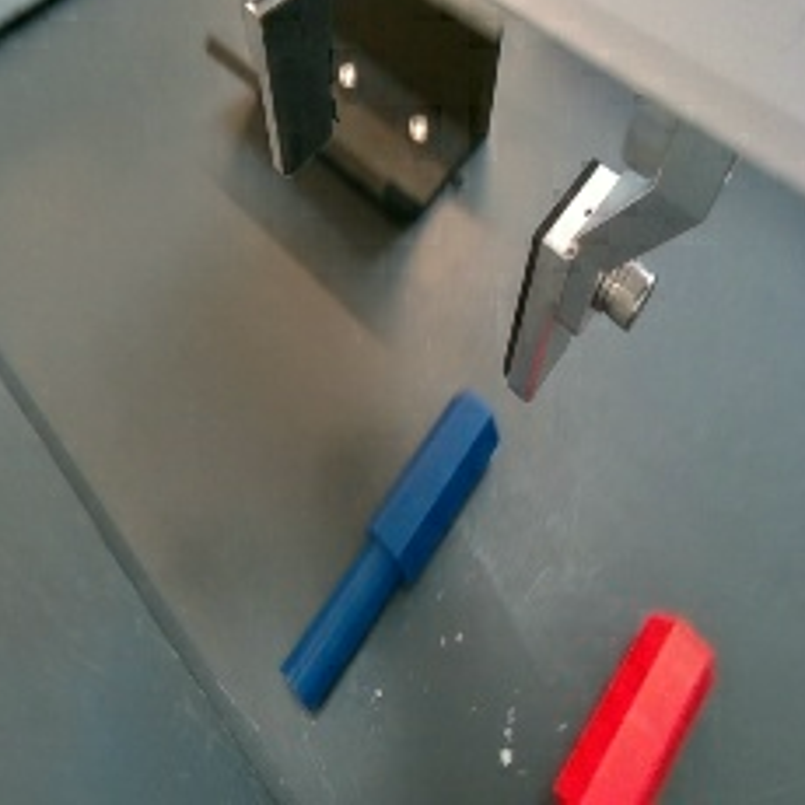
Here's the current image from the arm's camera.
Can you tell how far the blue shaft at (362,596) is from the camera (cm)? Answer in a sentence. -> The blue shaft at (362,596) appears at a camera distance of 18cm.
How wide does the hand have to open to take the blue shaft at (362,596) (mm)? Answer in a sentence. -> The span of the blue shaft at (362,596) from edge to edge is 14mm.
